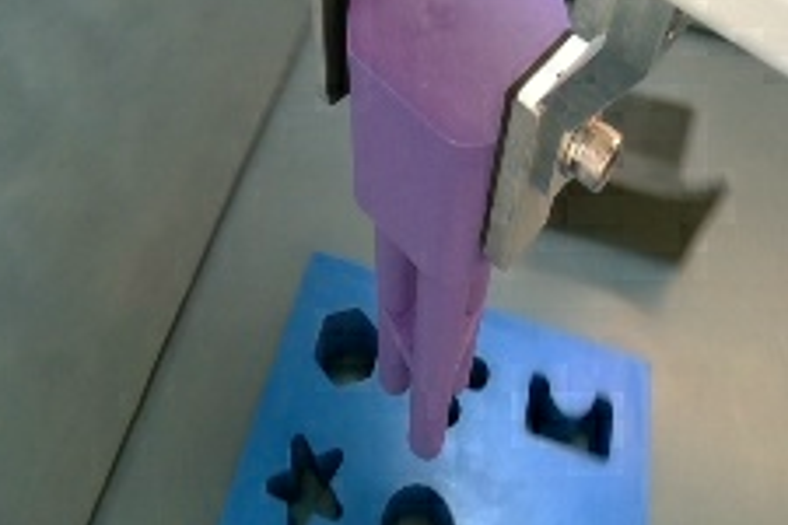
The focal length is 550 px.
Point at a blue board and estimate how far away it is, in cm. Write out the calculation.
Pixel: (530, 519)
Edge pixels: (236, 477), (646, 485)
Size in the image = √((646 - 236)² + (485 - 477)²) = 410 px
True size ≈ 23.5 cm
Distance from the camera = focal length · true size / size in the image = 550 · 23.5 / 410 = 31.5 cm
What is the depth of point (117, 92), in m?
0.380
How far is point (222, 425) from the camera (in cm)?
37.9
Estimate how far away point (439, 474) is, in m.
0.316
